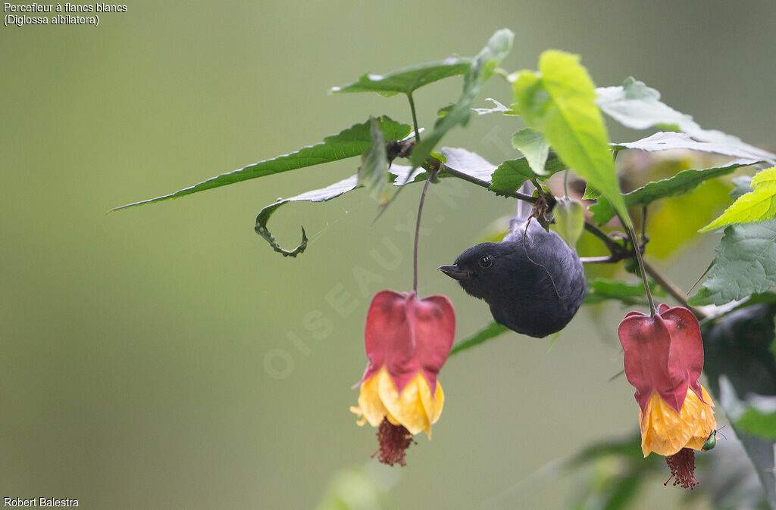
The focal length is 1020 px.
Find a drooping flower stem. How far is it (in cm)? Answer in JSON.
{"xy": [418, 231], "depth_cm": 38.5}
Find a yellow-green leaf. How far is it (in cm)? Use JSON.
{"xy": [571, 119], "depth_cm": 31.1}
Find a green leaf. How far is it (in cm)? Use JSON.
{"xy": [299, 157], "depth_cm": 37.6}
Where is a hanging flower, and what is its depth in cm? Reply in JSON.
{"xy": [668, 387], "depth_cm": 35.4}
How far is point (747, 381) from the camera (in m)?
0.452
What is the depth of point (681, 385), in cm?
35.4
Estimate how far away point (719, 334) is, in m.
0.461
